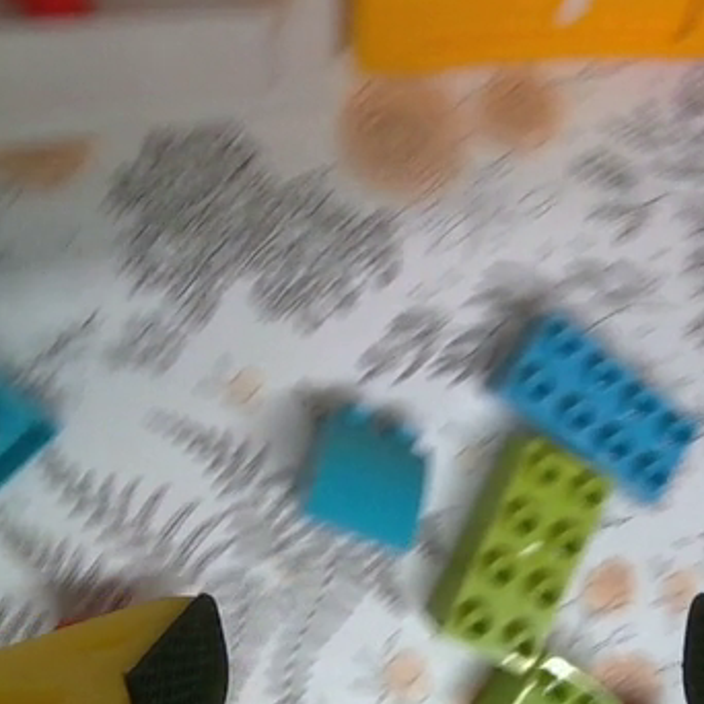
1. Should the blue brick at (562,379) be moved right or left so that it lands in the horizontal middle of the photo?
left
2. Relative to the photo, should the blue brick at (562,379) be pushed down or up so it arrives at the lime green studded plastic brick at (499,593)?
down
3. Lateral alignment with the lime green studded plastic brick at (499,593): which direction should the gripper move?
right
